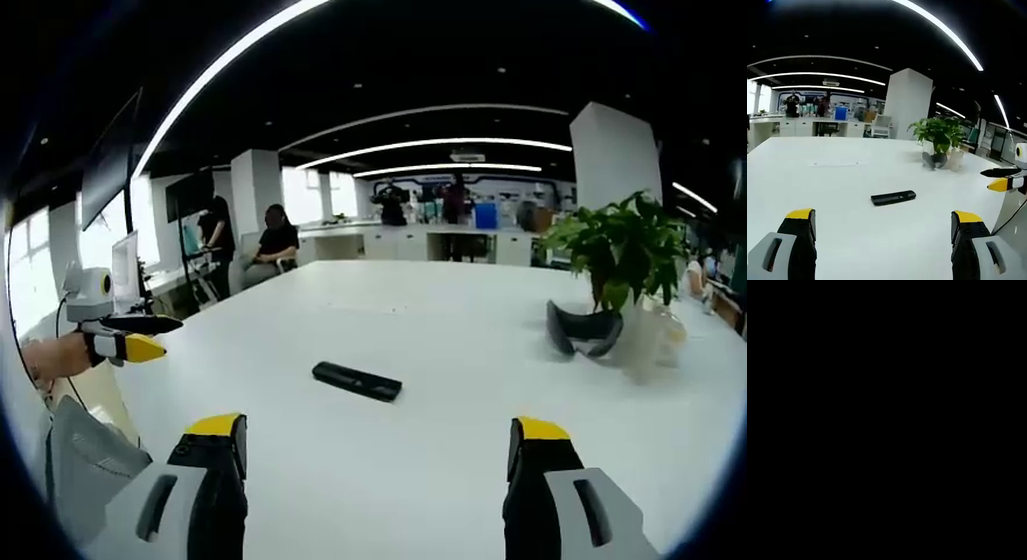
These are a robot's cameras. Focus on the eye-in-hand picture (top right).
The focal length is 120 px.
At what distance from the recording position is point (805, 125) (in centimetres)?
207.3

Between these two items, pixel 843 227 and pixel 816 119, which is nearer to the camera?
pixel 843 227

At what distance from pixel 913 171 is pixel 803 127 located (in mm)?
2354

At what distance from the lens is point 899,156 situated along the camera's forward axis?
793 millimetres

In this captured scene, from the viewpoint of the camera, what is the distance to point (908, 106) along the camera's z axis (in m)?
3.032

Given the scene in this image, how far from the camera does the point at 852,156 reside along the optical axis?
25.65 inches

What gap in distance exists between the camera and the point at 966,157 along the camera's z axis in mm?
1107

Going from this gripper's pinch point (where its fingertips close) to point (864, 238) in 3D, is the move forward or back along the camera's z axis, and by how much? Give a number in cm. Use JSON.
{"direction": "forward", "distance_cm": 7.8}

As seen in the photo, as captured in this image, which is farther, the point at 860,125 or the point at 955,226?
the point at 860,125

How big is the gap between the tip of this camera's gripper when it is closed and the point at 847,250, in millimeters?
172

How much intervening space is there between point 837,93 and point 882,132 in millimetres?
3101

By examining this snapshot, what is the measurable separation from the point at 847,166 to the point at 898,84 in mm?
3130

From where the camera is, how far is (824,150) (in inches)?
26.15

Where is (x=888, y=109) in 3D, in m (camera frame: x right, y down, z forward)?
(0.044, -0.901, 3.561)

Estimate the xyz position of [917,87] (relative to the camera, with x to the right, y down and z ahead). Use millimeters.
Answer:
(813, -1417, 3020)

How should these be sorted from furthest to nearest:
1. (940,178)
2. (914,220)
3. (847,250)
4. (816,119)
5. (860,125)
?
(860,125) → (816,119) → (940,178) → (914,220) → (847,250)

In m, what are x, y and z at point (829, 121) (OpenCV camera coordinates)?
(-1.237, -0.414, 2.453)

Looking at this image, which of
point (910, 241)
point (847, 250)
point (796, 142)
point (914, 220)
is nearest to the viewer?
point (847, 250)

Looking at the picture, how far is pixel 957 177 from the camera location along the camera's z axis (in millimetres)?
588

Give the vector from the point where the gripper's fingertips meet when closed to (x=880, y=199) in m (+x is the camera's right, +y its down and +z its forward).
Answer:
(-0.013, 0.112, 0.210)

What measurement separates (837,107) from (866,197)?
293.9cm

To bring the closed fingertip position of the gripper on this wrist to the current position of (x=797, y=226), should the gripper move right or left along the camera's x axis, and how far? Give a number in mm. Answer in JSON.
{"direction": "left", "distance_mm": 64}

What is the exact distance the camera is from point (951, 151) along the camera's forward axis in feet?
2.232

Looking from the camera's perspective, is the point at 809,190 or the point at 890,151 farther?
the point at 890,151

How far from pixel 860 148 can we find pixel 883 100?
439.8 centimetres

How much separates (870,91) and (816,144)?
4.618 metres

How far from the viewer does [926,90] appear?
3159 mm
